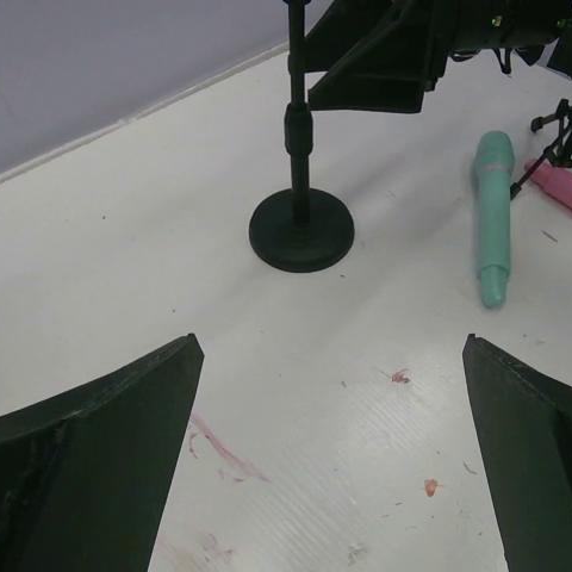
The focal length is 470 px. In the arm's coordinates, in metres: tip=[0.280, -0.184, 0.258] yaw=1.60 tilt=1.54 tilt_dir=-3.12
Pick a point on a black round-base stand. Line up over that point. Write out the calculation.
Black round-base stand: pixel (291, 247)
Where the gripper would land: (330, 519)
Error right in the picture ≈ -0.045 m
Error up in the picture ≈ 0.245 m
Picture right, in the arm's axes = (cos(yaw), sin(yaw)) = (cos(1.60), sin(1.60)) = (-0.029, 1.000)
Picture up, in the arm's axes = (-sin(yaw), cos(yaw)) = (-1.000, -0.029)
Move = error right × picture right + error up × picture up = -0.045 × (-0.029, 1.000) + 0.245 × (-1.000, -0.029) = (-0.244, -0.052) m
Goal = tip + move = (0.280, -0.184) + (-0.244, -0.052) = (0.036, -0.236) m
Distance to move = √((-0.244)² + (-0.052)²) = 0.249 m
Lined up already (within 0.02 m)? 0.249 ≥ 0.02, so no
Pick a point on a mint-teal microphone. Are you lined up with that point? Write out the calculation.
Mint-teal microphone: pixel (495, 160)
Where the gripper would land: (330, 519)
Error right in the picture ≈ 0.178 m
Error up in the picture ≈ 0.362 m
Picture right, in the arm's axes = (cos(yaw), sin(yaw)) = (cos(1.60), sin(1.60)) = (-0.029, 1.000)
Picture up, in the arm's axes = (-sin(yaw), cos(yaw)) = (-1.000, -0.029)
Move = error right × picture right + error up × picture up = 0.178 × (-0.029, 1.000) + 0.362 × (-1.000, -0.029) = (-0.367, 0.168) m
Goal = tip + move = (0.280, -0.184) + (-0.367, 0.168) = (-0.087, -0.016) m
Distance to move = √((-0.367)² + 0.168²) = 0.404 m
Lined up (within 0.02 m)? 0.404 ≥ 0.02, so no
